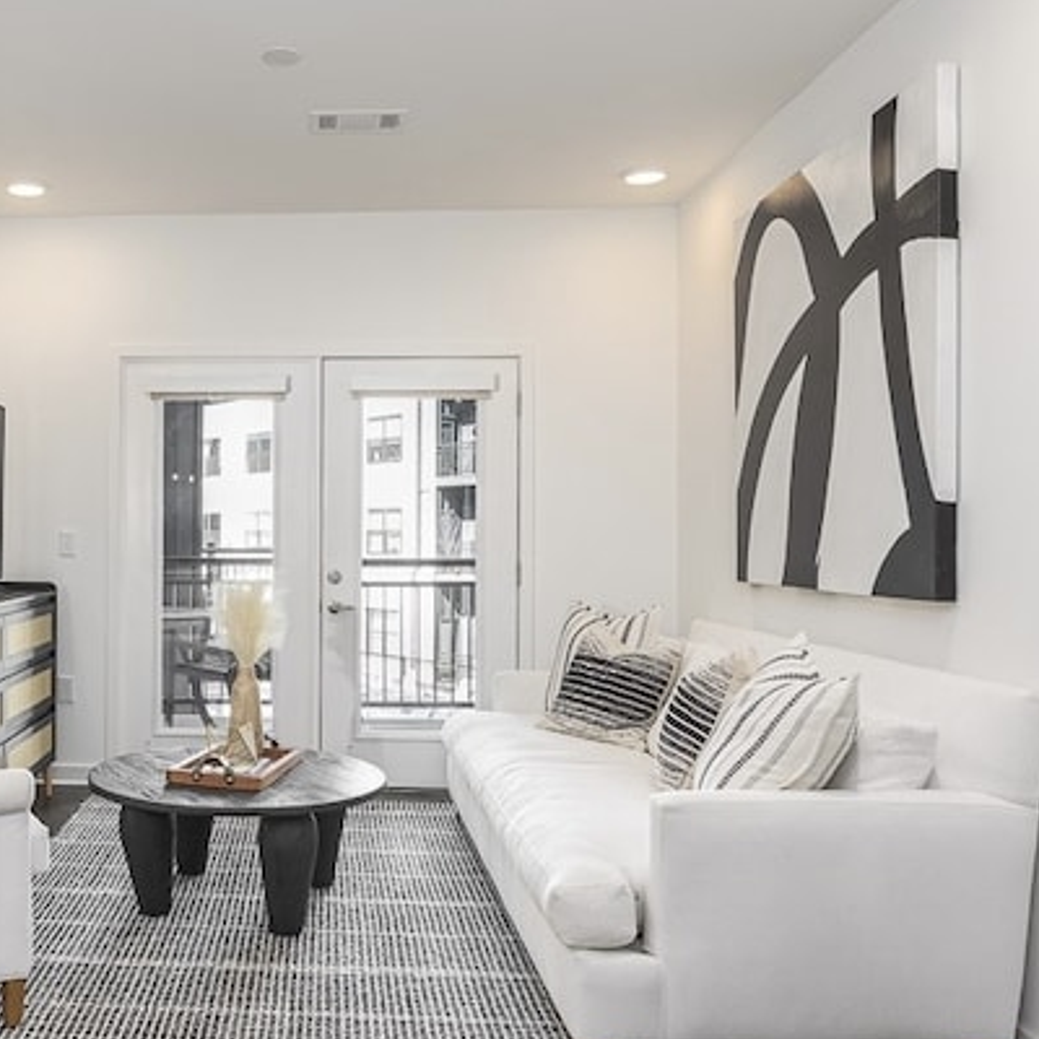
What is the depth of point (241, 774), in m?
3.274
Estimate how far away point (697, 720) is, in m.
3.209
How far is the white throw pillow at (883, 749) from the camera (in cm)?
252.9
